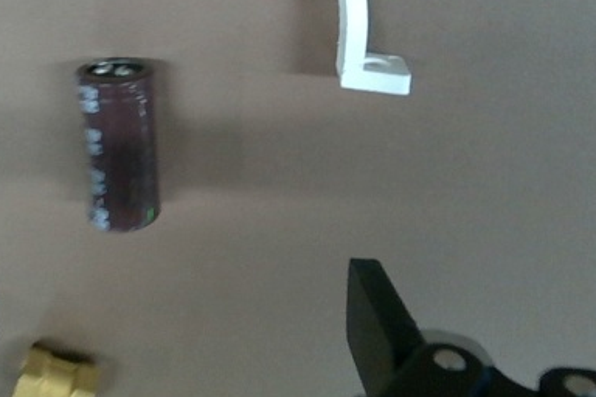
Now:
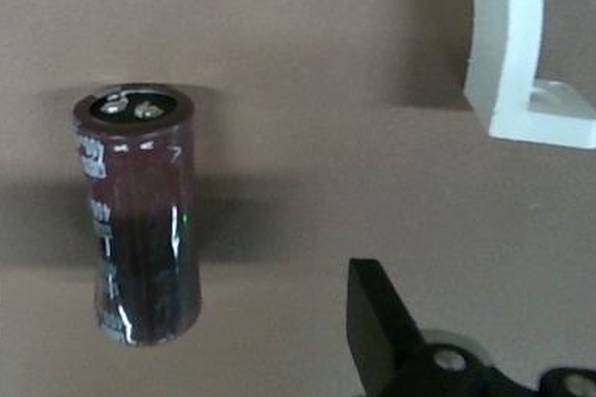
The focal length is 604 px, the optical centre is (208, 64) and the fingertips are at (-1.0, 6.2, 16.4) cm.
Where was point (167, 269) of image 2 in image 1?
[136, 178]
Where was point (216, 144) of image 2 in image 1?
[170, 99]
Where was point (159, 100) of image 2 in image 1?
[131, 66]
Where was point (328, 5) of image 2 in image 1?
[242, 4]
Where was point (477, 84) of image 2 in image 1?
[340, 57]
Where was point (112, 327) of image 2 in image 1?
[98, 220]
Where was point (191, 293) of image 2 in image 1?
[153, 198]
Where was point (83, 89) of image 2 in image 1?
[81, 60]
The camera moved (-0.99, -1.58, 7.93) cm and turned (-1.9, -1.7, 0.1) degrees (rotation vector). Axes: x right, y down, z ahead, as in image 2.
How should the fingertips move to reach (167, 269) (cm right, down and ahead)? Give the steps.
Same point in image 1: (136, 178)
Lens distortion: small
Corrected for the turn = (136, 178) rotated by (1.9, 1.7, -0.1) degrees = (155, 157)
Disparity in y = 157 - 269 = -112 px
Pixels from centre = 157 - 64 = 93 px
Depth = (focal length * move down - pixels from centre * move ahead) / disparity = (604 * (-1.58) - 93 * 7.93) / (-112) = (-954.32 - 737.49) / (-112) = -1691.81 / (-112) = 15.1 cm
Right of the camera = (x - centre x) * depth / focal length = (167 - 208) * 15.1 / 604 = -1.0 cm
Down from the camera = (y - centre y) * depth / focal length = (269 - 64) * 15.1 / 604 = 5.1 cm
From the fingertips = (right, down, depth) - fingertips = (-1.0, 5.1, 15.1) - (-1.0, 6.2, 16.4) = (0.0, -1.1, -1.3) cm
Would the fingertips close on that exact spot? maybe
